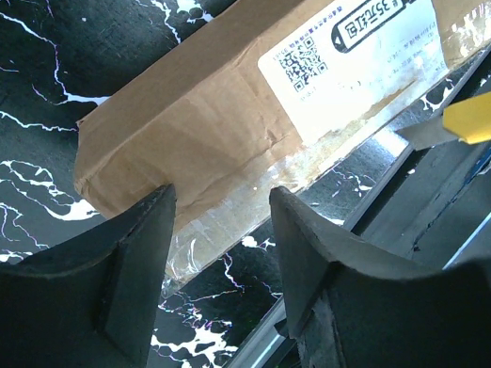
how long is the thing, the white shipping label
Answer: 7 centimeters
